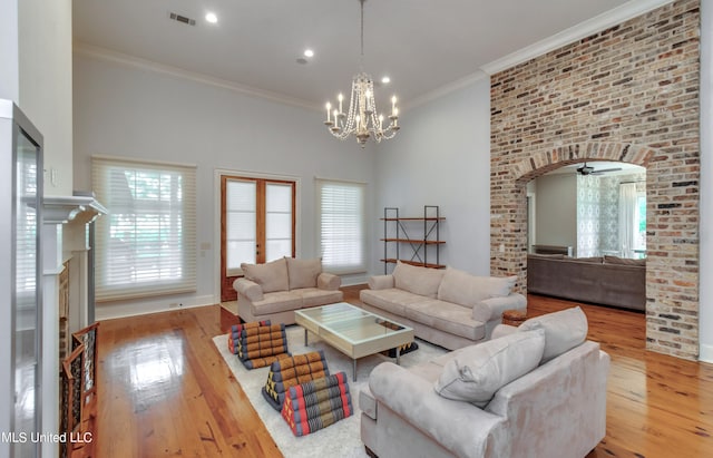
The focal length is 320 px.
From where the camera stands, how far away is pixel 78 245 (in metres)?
2.89

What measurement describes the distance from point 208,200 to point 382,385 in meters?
4.89

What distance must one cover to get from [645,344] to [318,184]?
572 cm

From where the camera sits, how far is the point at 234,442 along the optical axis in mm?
2145

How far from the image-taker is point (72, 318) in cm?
297

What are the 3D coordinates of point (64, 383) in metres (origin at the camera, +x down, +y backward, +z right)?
(0.96, -1.99, -1.80)

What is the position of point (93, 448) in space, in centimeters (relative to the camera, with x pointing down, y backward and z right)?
(141, -208, -170)

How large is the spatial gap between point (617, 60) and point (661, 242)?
2.21 meters

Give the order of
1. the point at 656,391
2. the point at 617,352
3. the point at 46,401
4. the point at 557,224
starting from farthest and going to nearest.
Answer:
the point at 557,224 → the point at 617,352 → the point at 656,391 → the point at 46,401

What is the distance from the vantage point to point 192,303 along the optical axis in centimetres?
545

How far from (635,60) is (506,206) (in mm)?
2256

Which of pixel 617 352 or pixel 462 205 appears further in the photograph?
pixel 462 205

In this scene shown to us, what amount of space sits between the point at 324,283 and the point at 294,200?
93.6 inches

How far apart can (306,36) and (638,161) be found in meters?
4.32

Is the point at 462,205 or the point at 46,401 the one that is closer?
the point at 46,401

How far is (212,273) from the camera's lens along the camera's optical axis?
18.6 feet

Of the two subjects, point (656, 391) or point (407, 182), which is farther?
point (407, 182)

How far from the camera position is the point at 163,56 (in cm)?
478

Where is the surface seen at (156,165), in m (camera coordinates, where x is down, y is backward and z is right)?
(-1.00, -5.10, -3.16)

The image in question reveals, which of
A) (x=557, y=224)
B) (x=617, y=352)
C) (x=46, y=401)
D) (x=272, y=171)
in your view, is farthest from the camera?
(x=557, y=224)

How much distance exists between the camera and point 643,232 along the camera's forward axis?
29.1 ft

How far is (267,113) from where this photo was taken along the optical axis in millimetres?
6215

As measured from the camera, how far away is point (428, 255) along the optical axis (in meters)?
6.54
